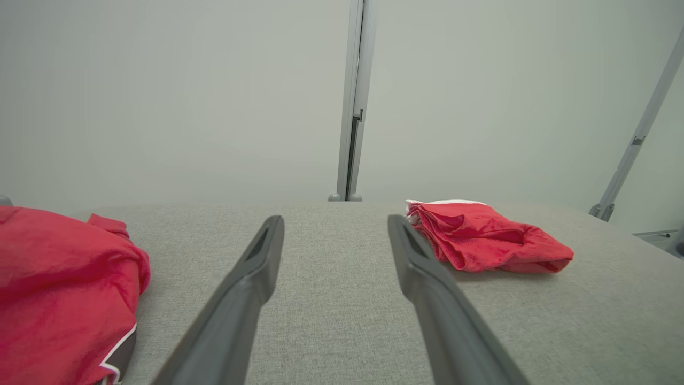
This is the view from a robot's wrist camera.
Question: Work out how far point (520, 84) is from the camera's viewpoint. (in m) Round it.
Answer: 0.78 metres

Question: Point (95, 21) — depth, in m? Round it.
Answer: 0.55 metres

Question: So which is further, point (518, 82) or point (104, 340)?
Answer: point (518, 82)

